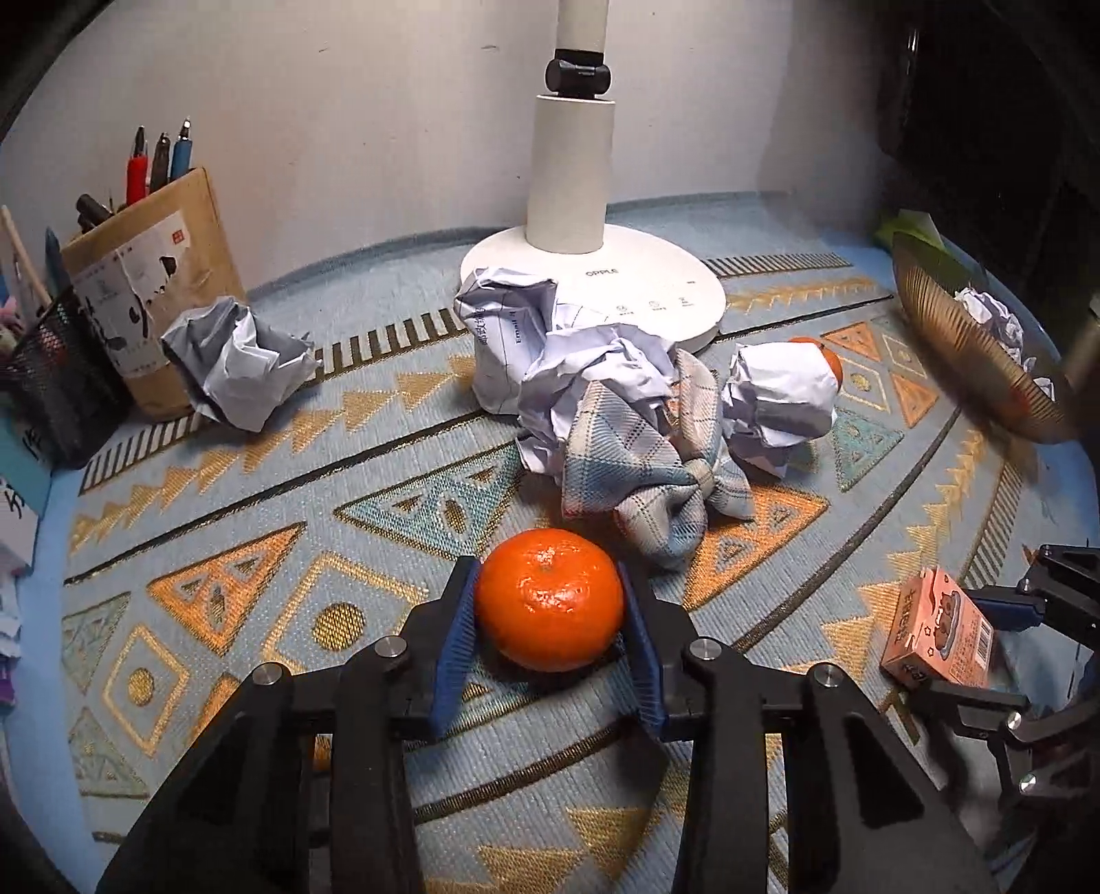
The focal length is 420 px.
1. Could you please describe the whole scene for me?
A gripper is holding a shiny orange citrus fruit above a table covered with a blue cloth patterned with triangles and diamonds. Crumpled paper and a plaid bow lie in front of a white lamp base, with pens and a cardboard holder on the left. On the right, a second gripper is next to a small pink-orange box, and a tilted translucent bowl with crumpled paper is further back.
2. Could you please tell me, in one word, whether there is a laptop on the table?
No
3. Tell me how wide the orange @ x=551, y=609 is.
~0.039 meters.
